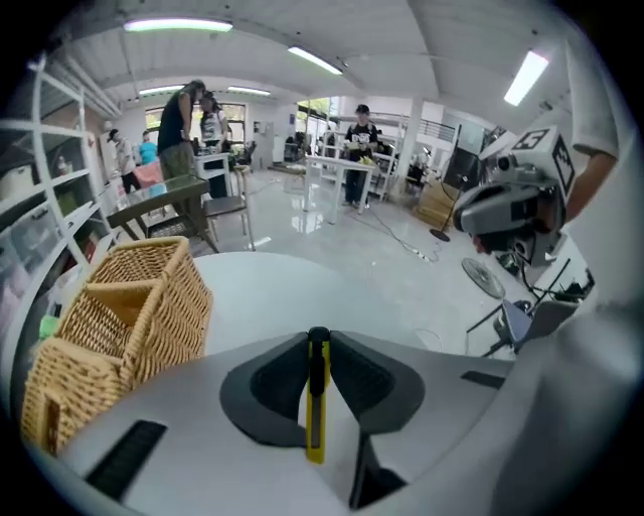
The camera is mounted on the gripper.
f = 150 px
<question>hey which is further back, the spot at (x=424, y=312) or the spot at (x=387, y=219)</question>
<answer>the spot at (x=387, y=219)</answer>
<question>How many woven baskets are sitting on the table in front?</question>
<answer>Just one</answer>
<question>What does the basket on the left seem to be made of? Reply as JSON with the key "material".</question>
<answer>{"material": "wicker"}</answer>
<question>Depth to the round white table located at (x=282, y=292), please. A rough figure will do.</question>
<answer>20 cm</answer>
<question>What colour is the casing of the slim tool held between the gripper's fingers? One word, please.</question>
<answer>Yellow</answer>
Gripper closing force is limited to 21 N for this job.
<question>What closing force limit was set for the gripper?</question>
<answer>21 N</answer>
